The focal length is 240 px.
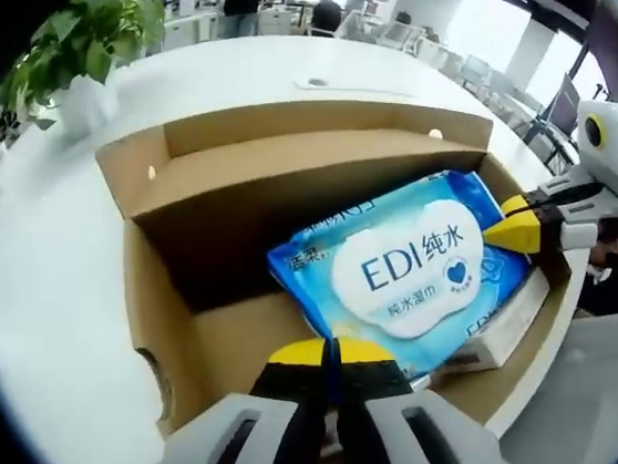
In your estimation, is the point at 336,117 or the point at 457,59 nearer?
the point at 336,117

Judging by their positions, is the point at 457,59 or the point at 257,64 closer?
the point at 257,64

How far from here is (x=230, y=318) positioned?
15.1 cm

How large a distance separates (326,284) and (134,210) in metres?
0.110

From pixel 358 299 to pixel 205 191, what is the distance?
0.322 ft

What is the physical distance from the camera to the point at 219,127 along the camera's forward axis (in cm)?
21.6

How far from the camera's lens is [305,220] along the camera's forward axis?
14.7cm

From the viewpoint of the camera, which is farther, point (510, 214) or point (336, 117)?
point (336, 117)

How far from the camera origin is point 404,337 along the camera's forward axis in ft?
0.390

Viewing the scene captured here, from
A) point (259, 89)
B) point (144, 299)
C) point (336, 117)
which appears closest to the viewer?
point (144, 299)

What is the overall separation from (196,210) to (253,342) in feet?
0.310

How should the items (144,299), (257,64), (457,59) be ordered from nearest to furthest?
1. (144,299)
2. (257,64)
3. (457,59)

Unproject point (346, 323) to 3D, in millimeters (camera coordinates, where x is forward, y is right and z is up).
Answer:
(120, 20, -50)

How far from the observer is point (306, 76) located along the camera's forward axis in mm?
406

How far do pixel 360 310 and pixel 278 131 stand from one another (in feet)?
0.681

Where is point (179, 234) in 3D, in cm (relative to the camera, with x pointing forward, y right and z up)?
(11.1, -6.9, -0.1)

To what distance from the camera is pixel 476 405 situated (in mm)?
70

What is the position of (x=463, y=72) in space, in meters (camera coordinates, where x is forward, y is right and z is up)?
(2.891, 2.789, 3.037)

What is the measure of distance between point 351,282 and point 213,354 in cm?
10.6

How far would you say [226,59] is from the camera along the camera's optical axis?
0.459m

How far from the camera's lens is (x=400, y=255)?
132mm

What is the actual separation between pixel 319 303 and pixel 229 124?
202 millimetres

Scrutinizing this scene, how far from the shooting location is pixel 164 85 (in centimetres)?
36.1
